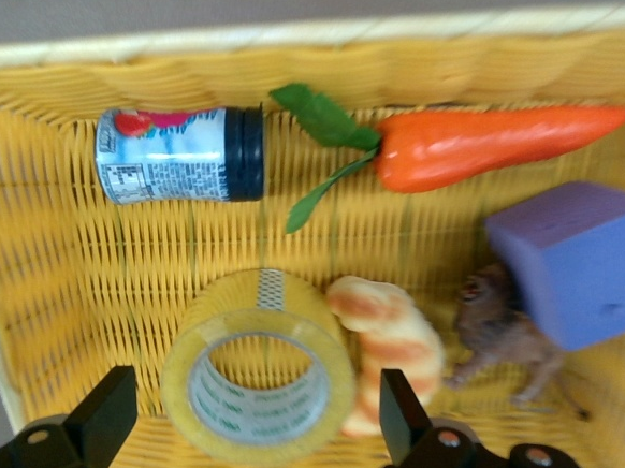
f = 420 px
For the yellow basket located at 80,283 to end up where the tape located at 242,424 is, the camera-frame move is 10.4 cm right, 8.9 cm down and 0.3 cm back.
From the camera's view, relative to the yellow basket located at 80,283, the tan striped bread toy is on the right.
the on-screen vertical direction for getting the tan striped bread toy to the tape is down
